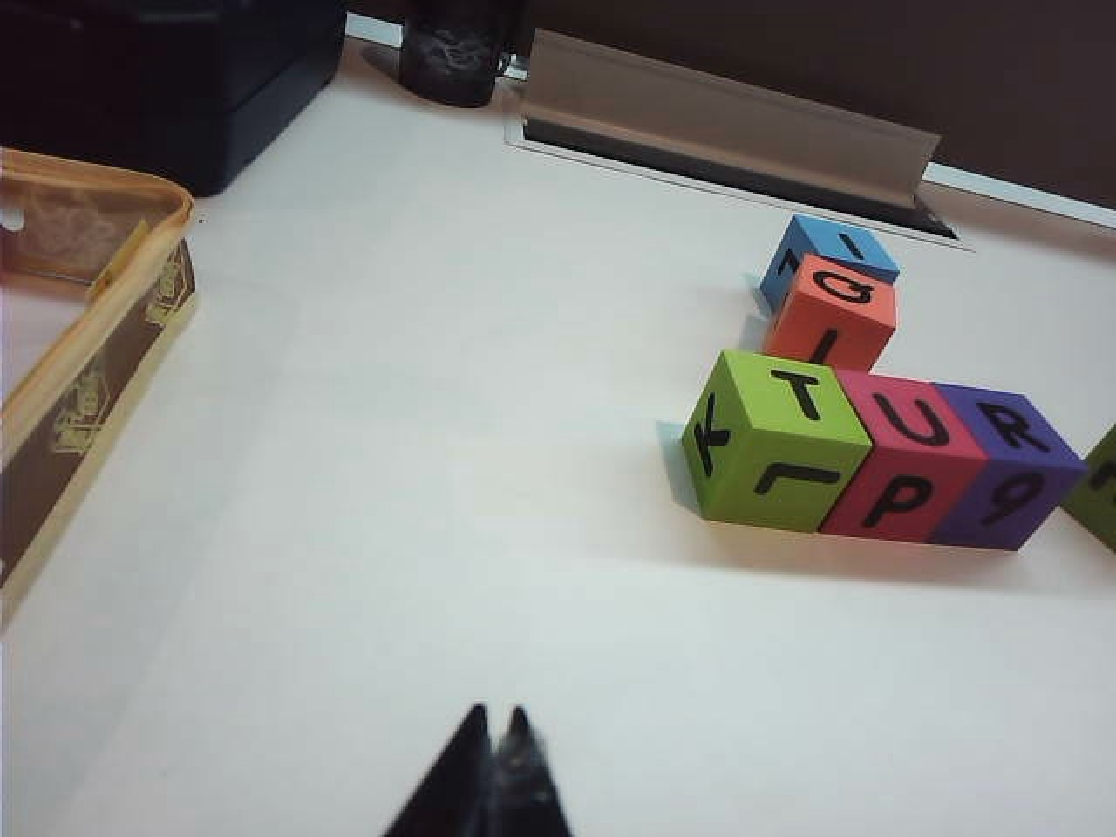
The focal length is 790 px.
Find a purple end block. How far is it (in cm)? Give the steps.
Position in the image: (1033, 469)
Edge pixels: (1007, 548), (1011, 393)
Span in pixels = √((1011 − 1007)² + (548 − 393)²) = 155 px
Actual span ≈ 6.9 cm
Distance from the camera = focal length × actual span ÷ span in pixels = 790 × 6.9 ÷ 155 = 35.2 cm
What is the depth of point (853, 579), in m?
0.32
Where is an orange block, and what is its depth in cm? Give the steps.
Position in the image: (834, 321)
Edge pixels: (784, 302), (887, 342)
Span in pixels = √((887 − 784)² + (342 − 302)²) = 110 px
Actual span ≈ 5.3 cm
Distance from the camera = focal length × actual span ÷ span in pixels = 790 × 5.3 ÷ 110 = 38.1 cm
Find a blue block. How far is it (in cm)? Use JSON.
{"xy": [846, 244], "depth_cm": 45.5}
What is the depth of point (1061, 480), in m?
0.33
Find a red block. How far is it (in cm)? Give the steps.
Position in the image: (925, 461)
Edge pixels: (898, 539), (915, 381)
Span in pixels = √((915 − 898)² + (539 − 381)²) = 159 px
Actual span ≈ 6.8 cm
Distance from the camera = focal length × actual span ÷ span in pixels = 790 × 6.8 ÷ 159 = 33.8 cm
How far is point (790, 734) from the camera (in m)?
0.25
